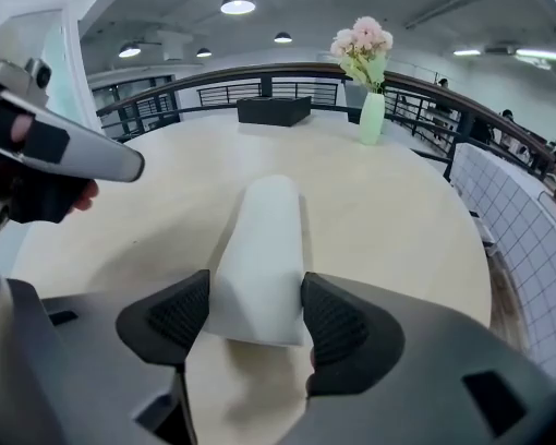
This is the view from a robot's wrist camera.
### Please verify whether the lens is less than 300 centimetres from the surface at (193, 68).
no

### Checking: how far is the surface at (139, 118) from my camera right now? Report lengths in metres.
1.006

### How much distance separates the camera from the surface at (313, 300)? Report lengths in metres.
0.088

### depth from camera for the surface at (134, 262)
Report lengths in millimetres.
135

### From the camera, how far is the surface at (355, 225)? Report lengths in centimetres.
18.3

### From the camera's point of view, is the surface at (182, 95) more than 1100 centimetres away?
no

